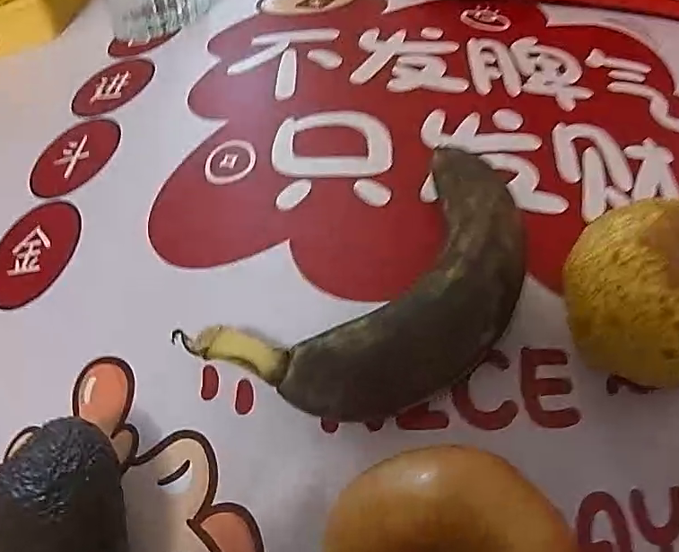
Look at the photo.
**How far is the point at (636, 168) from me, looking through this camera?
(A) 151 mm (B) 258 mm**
(B)

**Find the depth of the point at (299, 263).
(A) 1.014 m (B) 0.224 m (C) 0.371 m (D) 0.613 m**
(B)

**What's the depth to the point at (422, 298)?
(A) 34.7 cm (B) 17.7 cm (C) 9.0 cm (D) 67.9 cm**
(B)

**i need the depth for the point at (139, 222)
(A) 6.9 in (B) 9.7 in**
(B)

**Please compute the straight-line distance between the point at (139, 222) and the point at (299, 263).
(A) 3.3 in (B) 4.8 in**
(A)

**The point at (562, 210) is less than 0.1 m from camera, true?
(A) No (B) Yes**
(A)

